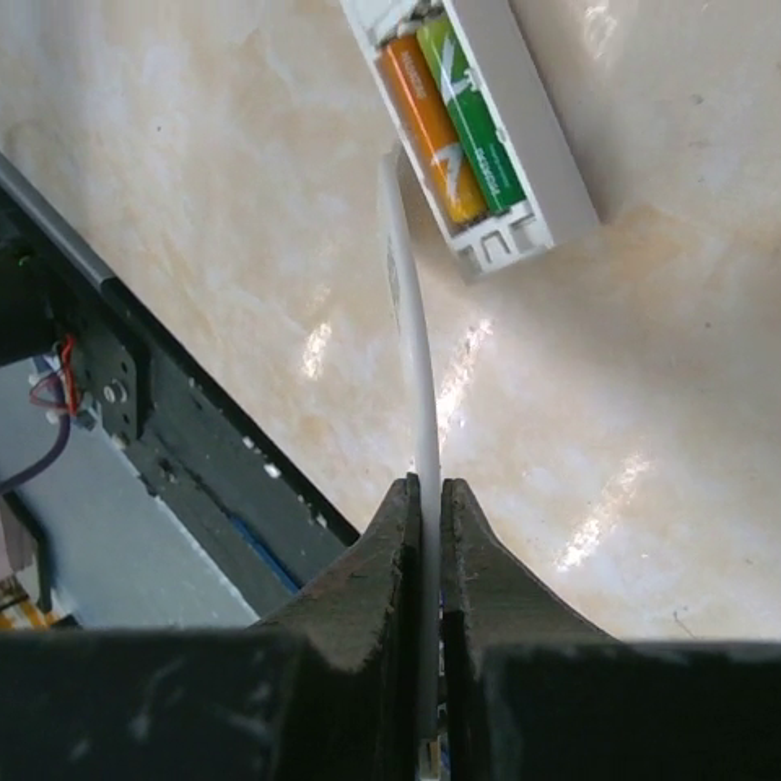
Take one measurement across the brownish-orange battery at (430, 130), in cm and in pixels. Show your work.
Actual size ≈ 4.4 cm
Endpoints: (393, 41), (468, 220)
Size in pixels = √((468 - 393)² + (220 - 41)²) = 194 px
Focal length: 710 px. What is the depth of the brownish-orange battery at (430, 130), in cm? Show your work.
Distance = focal length × actual size / size in pixels = 710 × 4.4 / 194 = 16.1 cm
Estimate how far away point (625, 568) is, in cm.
20.5
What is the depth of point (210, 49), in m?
0.236
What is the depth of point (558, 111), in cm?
15.8
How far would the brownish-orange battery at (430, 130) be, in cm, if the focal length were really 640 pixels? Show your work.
Distance = focal length × actual size / size in pixels = 640 × 4.4 / 194 = 14.5 cm
